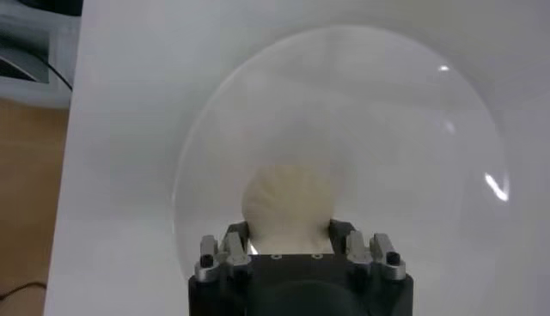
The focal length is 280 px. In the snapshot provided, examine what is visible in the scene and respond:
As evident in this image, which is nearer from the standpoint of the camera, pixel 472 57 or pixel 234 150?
pixel 234 150

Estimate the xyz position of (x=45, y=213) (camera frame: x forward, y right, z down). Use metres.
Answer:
(0.936, -0.773, 0.167)

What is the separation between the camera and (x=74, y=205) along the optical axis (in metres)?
0.235

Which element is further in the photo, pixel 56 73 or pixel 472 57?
pixel 56 73

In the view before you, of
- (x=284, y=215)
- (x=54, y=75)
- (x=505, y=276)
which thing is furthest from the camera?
(x=54, y=75)

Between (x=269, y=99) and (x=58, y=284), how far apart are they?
0.236m

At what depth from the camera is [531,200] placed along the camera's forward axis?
30.9cm

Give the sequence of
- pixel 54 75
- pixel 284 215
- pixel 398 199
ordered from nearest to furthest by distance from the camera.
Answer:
1. pixel 284 215
2. pixel 398 199
3. pixel 54 75

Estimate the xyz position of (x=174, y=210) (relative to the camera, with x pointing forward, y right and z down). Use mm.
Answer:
(232, -84, 39)

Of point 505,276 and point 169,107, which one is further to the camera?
point 505,276

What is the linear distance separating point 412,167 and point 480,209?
0.276ft

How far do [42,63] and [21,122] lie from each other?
0.341 m

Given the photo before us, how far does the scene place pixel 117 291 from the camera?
24.3 centimetres

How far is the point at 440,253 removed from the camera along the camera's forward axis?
0.286 m

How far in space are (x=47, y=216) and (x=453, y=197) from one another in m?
1.161

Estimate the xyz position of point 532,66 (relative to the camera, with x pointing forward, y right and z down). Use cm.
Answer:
(30.0, 27.3, -10.3)

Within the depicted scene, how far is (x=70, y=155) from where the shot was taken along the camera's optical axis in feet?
0.765

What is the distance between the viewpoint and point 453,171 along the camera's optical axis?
27.6cm

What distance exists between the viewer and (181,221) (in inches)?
9.25

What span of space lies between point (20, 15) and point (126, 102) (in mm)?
707

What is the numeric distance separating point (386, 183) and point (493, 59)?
177mm

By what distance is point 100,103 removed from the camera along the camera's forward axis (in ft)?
0.770

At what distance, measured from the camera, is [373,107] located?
0.262 metres
